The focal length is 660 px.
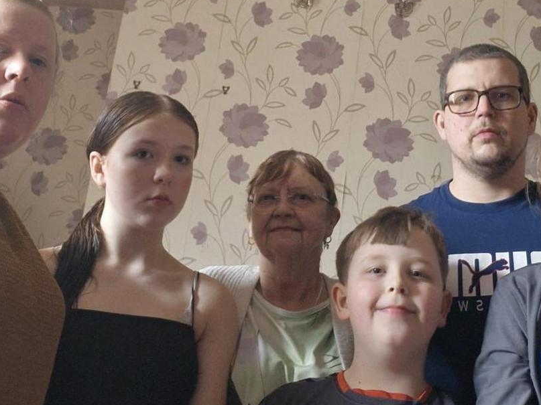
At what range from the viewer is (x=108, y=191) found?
1236 mm

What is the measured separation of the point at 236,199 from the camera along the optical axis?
2300 millimetres

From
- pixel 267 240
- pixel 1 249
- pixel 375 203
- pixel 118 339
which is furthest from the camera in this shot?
pixel 375 203

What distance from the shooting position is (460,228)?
1.35 metres

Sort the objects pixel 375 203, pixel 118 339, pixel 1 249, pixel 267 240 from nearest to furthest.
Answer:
pixel 1 249, pixel 118 339, pixel 267 240, pixel 375 203

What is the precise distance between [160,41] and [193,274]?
4.74ft

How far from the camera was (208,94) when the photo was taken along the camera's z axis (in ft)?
7.93

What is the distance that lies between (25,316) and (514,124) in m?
1.01

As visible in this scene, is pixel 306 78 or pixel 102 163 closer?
pixel 102 163

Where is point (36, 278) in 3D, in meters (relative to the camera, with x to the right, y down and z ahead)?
(-0.32, 0.10, 0.94)

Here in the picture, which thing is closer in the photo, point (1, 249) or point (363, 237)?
point (1, 249)

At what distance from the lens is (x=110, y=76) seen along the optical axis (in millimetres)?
2581

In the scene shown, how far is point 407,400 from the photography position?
3.52 ft

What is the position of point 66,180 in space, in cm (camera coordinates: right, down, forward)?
(-84, -9, 277)

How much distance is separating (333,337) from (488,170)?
47 cm

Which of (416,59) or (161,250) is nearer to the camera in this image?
(161,250)

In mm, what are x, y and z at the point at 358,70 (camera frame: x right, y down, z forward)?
(318, -479, 2379)

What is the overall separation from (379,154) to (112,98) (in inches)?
38.7

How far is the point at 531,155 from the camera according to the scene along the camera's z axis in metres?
2.21

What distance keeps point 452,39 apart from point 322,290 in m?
1.39

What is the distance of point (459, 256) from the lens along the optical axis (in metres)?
1.31

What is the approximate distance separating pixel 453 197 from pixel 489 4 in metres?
1.27

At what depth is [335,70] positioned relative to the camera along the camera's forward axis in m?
2.39
